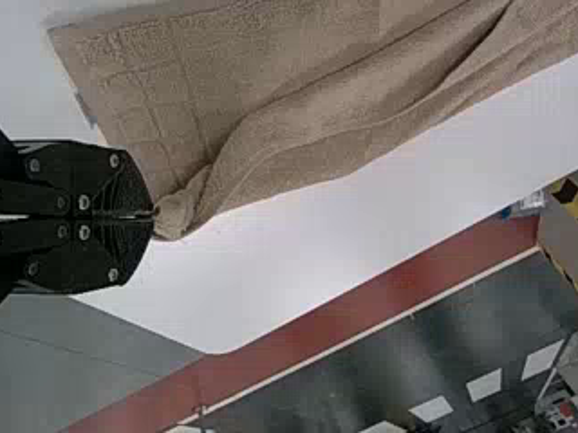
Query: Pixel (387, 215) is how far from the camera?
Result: Roughly 1.6 feet from the viewpoint.
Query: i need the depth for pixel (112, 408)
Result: Its depth is about 8.6 feet.
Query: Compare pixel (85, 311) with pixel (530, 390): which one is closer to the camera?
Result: Going with pixel (85, 311).
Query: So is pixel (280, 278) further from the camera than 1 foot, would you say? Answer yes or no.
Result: yes
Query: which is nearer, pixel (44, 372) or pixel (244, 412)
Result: Closer: pixel (44, 372)
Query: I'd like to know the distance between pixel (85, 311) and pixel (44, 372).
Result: Just about 2.0 feet.
